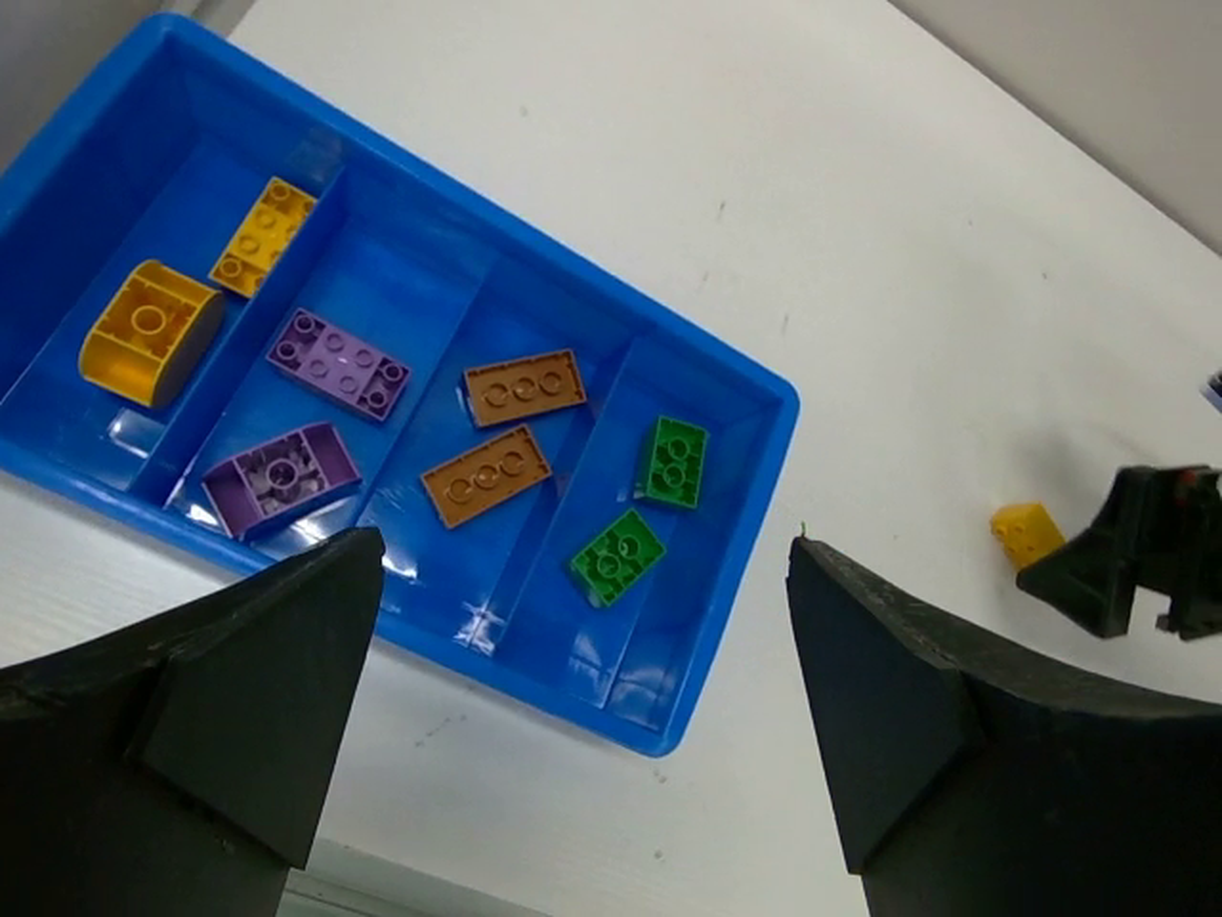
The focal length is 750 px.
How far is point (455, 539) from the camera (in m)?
0.393
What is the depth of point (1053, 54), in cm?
59.9
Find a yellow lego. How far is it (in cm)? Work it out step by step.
Position in the image: (142, 352)
Edges: (115, 392), (187, 277)
Size in pixels = √((187 - 115)² + (392 - 277)²) = 136 px
Real size ≈ 6.3 cm
Distance from the camera = focal length × real size / size in pixels = 750 × 6.3 / 136 = 34.7 cm
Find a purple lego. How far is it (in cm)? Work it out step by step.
Position in the image: (319, 354)
Edges: (284, 334), (396, 398)
Size in pixels = √((396 - 284)² + (398 - 334)²) = 129 px
Real size ≈ 6.2 cm
Distance from the camera = focal length × real size / size in pixels = 750 × 6.2 / 129 = 36.0 cm
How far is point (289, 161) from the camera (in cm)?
36.8
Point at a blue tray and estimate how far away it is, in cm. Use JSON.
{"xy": [159, 153], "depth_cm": 35.2}
